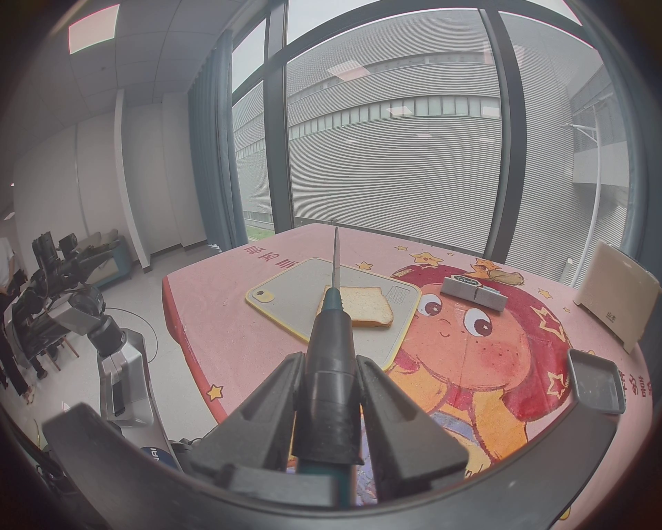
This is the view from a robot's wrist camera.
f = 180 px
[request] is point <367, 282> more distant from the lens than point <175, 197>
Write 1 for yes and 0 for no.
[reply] 0
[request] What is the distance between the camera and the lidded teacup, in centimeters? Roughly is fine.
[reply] no lidded teacup visible
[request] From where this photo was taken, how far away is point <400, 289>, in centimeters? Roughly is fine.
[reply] 29
